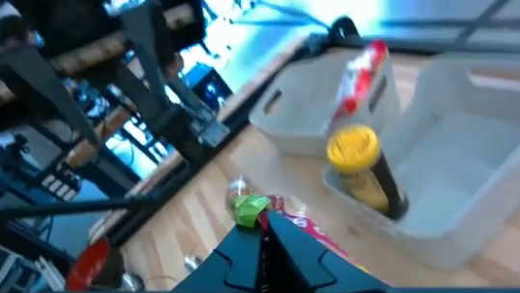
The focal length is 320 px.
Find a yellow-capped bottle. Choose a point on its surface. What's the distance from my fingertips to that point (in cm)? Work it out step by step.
Where the fingertips would meet: pixel (268, 227), depth: about 10.9 cm
Yellow-capped bottle: pixel (357, 157), depth: about 28.7 cm
Forward = object depth - fingertip depth = 28.7 - 10.9 = 17.8 cm
Right of the fingertips: about 9.8 cm
Down from the fingertips: about -3.3 cm
Total distance = sqrt(forward^2 + right^2 + down^2) = sqrt(17.8^2 + 9.8^2 + (-3.3)^2) = 20.6 cm
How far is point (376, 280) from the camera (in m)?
0.061
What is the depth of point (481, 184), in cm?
31.3
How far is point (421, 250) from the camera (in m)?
0.273
